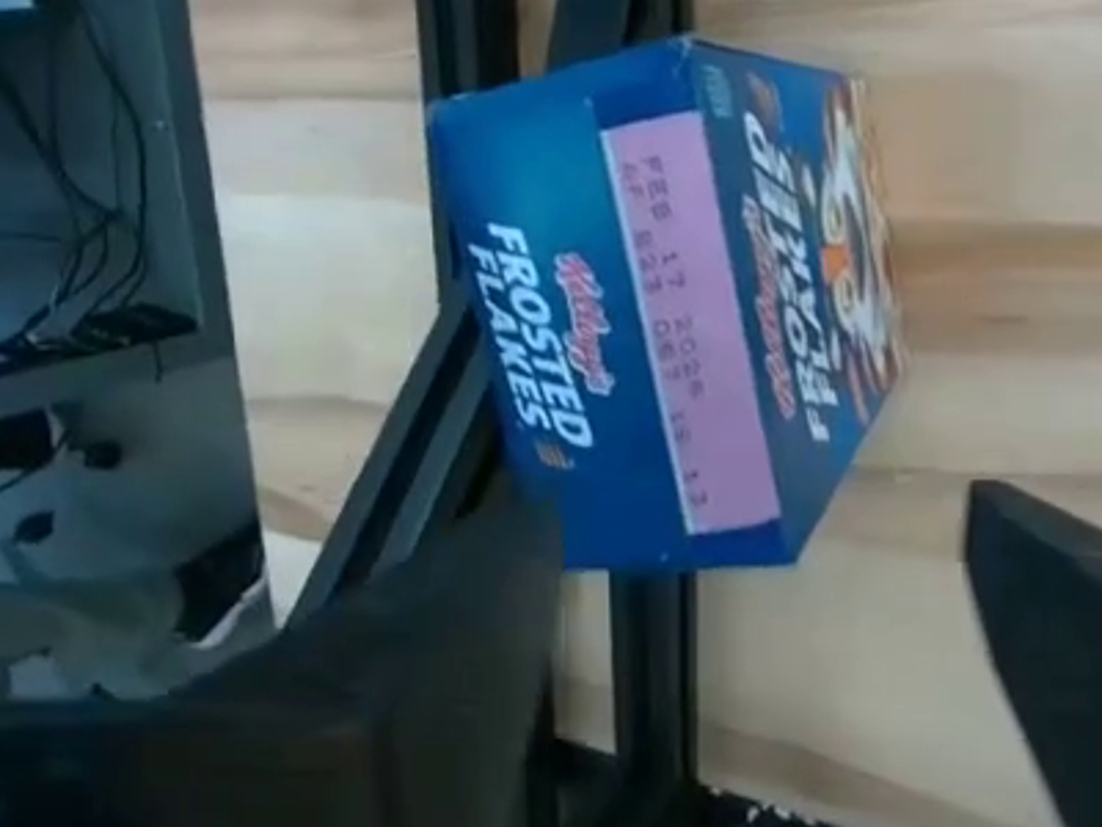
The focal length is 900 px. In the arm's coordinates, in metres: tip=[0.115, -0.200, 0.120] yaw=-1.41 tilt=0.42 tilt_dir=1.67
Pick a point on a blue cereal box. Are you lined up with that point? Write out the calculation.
Blue cereal box: pixel (676, 296)
Spot straight below the gripper: (824, 438)
Gap right in the image ≈ -0.019 m
Gap up in the image ≈ 0.021 m
Image right, in the arm's axes = (cos(yaw), sin(yaw)) = (cos(-1.41), sin(-1.41)) = (0.160, -0.987)
Image up, in the arm's axes = (-sin(yaw), cos(yaw)) = (0.987, 0.160)
Move = gap right * image right + gap up * image up = -0.019 * (0.160, -0.987) + 0.021 * (0.987, 0.160) = (0.018, 0.022) m
Target = tip + move = (0.115, -0.200) + (0.018, 0.022) = (0.133, -0.178) m
Distance to move = sqrt(0.018^2 + 0.022^2) = 0.028 m
Lined up (within 0.02 m)? 0.028 >= 0.02, so no
